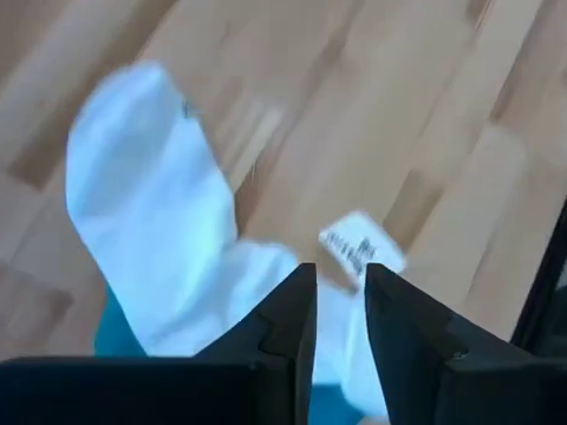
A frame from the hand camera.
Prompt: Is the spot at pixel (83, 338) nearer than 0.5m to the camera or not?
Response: yes

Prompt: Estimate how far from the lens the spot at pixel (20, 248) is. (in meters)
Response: 0.211m

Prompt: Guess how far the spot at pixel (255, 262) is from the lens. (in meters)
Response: 0.228m

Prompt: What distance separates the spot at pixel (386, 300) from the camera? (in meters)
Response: 0.080m

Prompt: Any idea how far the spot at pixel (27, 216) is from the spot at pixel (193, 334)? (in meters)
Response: 0.108m

